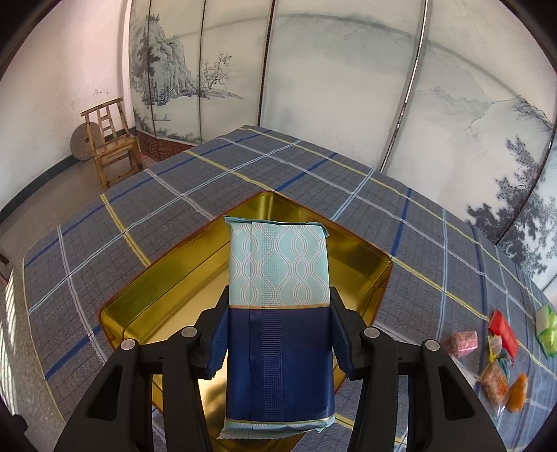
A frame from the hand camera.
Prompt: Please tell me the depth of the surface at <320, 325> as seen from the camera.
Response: Somewhere near 9.5 centimetres.

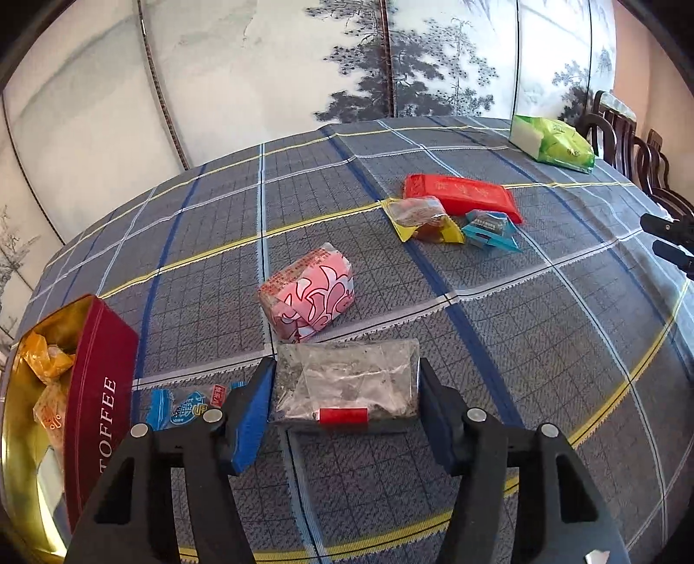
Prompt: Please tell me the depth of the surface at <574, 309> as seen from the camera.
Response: Somewhere near 13.4 centimetres.

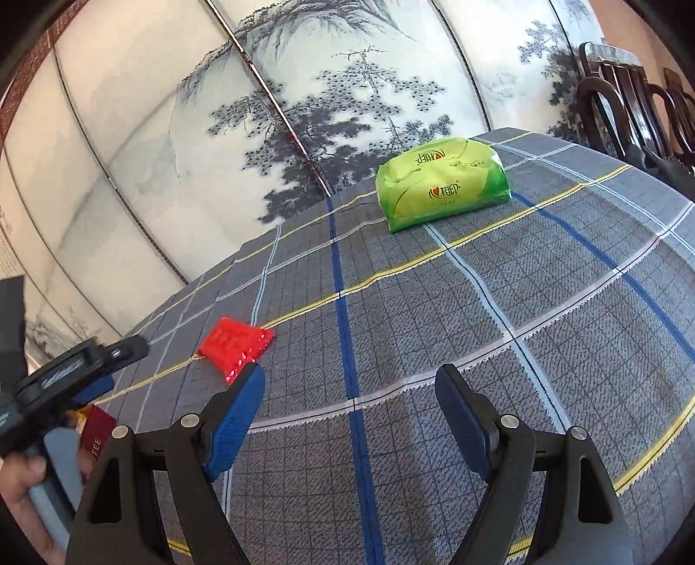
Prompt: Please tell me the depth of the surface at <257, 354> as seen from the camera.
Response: Somewhere near 22.7 centimetres.

